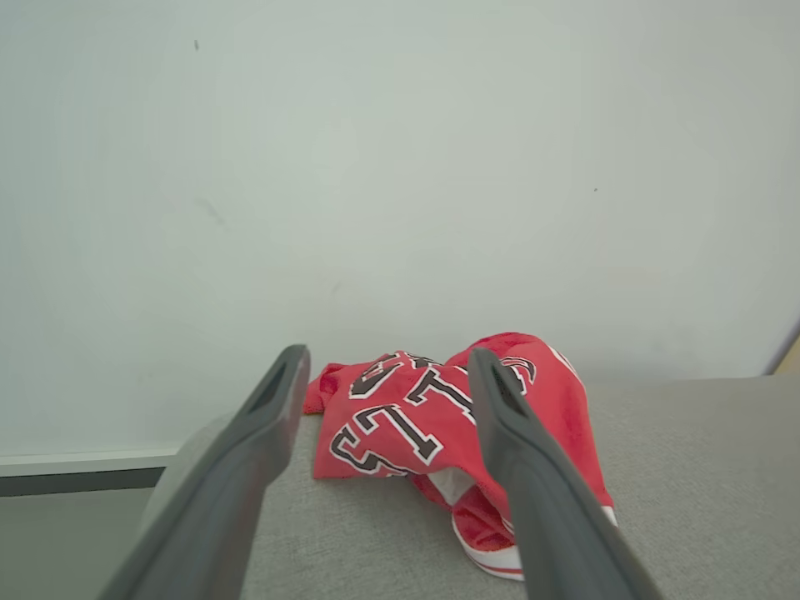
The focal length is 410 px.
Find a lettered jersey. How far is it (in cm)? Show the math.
Position in the image: (394, 426)
Edges: (440, 363), (478, 566)
Apparent size = sqrt((478 - 440)^2 + (566 - 363)^2) = 207 px
Actual size ≈ 11.2 cm
Depth = focal length * actual size / apparent size = 410 * 11.2 / 207 = 22.2 cm
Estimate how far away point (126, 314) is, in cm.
49.2
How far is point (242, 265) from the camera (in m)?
0.51
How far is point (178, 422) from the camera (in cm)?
59.0
